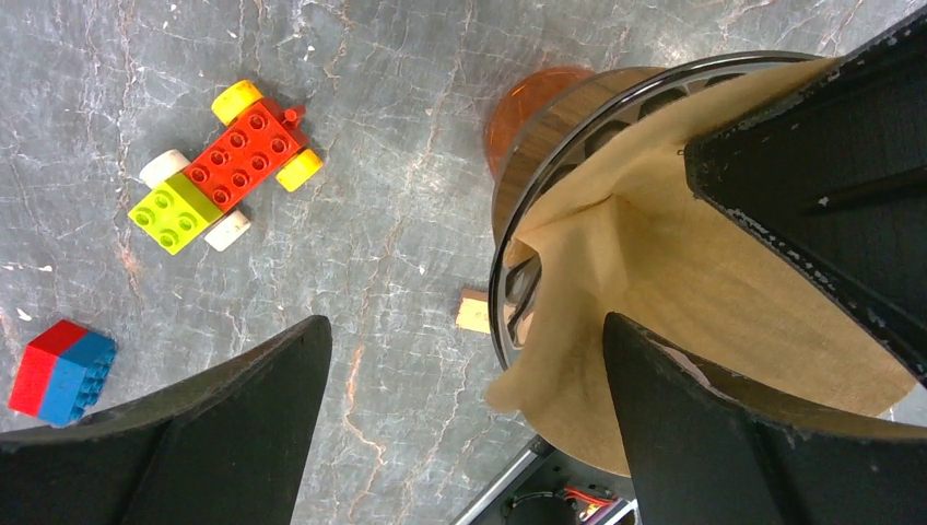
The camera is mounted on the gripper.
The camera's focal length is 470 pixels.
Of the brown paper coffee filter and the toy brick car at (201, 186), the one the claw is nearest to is the brown paper coffee filter.
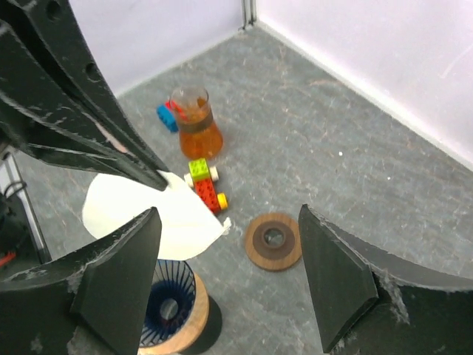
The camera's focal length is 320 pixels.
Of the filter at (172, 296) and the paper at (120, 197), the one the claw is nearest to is the paper.
